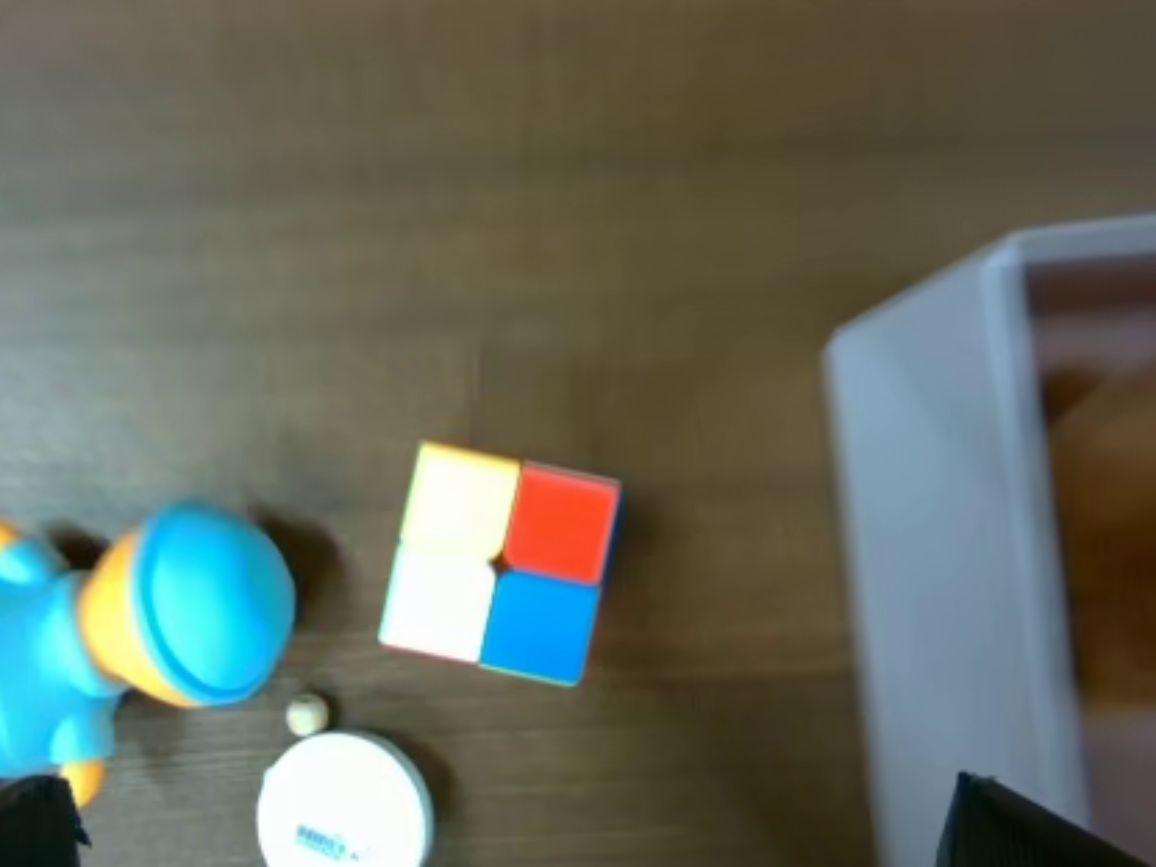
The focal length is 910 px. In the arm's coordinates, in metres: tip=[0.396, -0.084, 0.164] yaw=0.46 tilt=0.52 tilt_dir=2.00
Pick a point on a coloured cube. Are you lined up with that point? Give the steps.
Coloured cube: pixel (507, 565)
Going straight down, the gripper lands at: (499, 675)
Offset right in the picture ≈ 0.002 m
Offset up in the picture ≈ 0.026 m
Picture right, in the arm's axes = (cos(yaw), sin(yaw)) = (cos(0.46), sin(0.46)) = (0.896, 0.444)
Picture up, in the arm's axes = (-sin(yaw), cos(yaw)) = (-0.444, 0.896)
Move = offset right × picture right + offset up × picture up = 0.002 × (0.896, 0.444) + 0.026 × (-0.444, 0.896) = (-0.010, 0.024) m
New position = tip + move = (0.396, -0.084) + (-0.010, 0.024) = (0.386, -0.060) m
Distance to move = √((-0.010)² + 0.024²) = 0.026 m
Lined up (within 0.02 m)? 0.026 ≥ 0.02, so no
